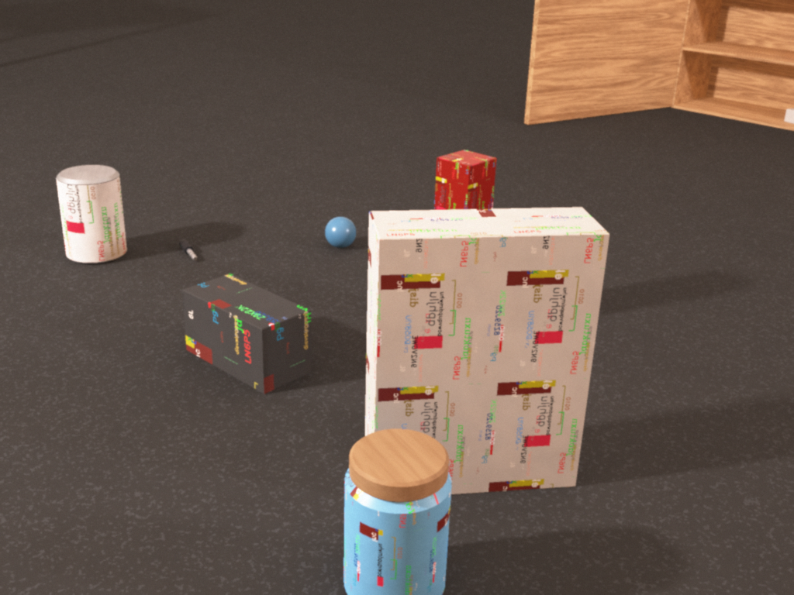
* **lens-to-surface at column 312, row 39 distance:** 285.8 centimetres
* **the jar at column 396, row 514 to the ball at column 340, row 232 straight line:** 66.9 centimetres
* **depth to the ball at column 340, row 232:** 118.4 centimetres
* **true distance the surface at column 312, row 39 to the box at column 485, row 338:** 237.3 centimetres
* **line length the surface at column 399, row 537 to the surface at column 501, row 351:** 17.3 centimetres
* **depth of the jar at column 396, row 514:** 55.6 centimetres
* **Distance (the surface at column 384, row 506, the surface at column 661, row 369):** 46.3 centimetres
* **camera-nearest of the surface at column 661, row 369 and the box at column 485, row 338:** the box at column 485, row 338
